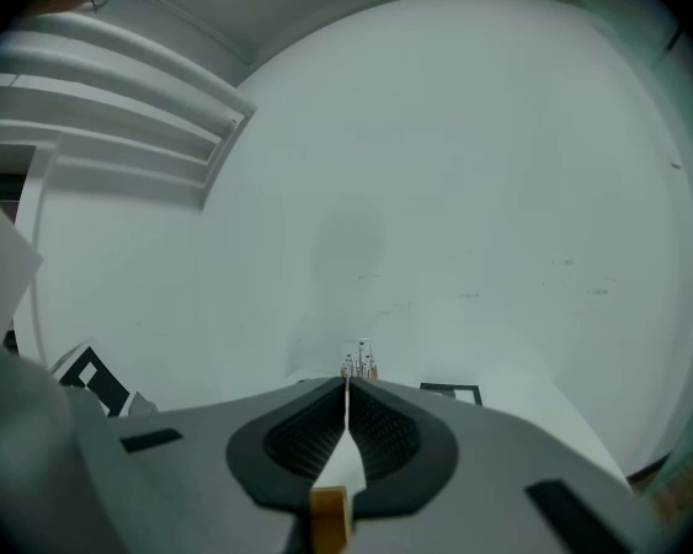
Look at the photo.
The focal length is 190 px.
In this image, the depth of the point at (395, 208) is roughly 17.9 in.
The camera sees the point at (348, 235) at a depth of 20.1 in.
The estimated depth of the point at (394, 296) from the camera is 18.2 in.
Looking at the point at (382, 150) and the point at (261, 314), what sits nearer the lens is the point at (382, 150).
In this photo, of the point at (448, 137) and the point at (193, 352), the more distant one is the point at (193, 352).
